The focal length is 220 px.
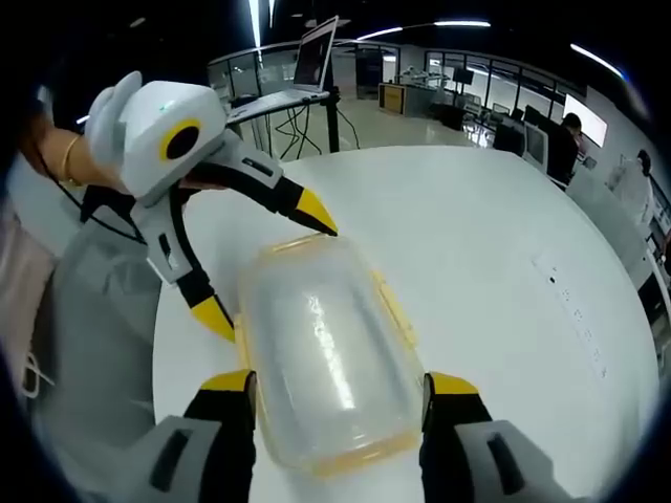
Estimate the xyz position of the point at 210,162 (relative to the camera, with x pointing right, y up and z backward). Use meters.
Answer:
(-0.096, 0.079, -0.132)

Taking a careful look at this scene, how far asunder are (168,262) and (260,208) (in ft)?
0.857

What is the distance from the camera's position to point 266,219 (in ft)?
1.108

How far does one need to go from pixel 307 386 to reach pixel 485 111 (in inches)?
195.77

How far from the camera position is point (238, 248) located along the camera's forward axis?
298 mm

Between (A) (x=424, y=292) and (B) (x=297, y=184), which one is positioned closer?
(B) (x=297, y=184)

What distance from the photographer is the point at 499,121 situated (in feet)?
8.473

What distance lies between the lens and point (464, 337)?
0.656 feet

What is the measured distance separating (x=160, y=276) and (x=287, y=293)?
0.420 feet

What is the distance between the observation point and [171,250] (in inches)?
4.78

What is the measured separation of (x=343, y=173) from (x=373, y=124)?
3350 mm

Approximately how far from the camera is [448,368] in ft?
0.597

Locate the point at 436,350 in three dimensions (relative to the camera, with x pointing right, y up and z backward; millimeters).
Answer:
(99, -83, -195)

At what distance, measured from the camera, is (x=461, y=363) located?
18.3cm

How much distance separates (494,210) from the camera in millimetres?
345

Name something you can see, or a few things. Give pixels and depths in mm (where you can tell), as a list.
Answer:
- laptop (315, 51)
- table (503, 240): 291 mm
- container (321, 346): 189 mm
- side latch (395, 309)

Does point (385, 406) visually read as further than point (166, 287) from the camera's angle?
No

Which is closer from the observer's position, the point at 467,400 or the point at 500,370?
the point at 467,400
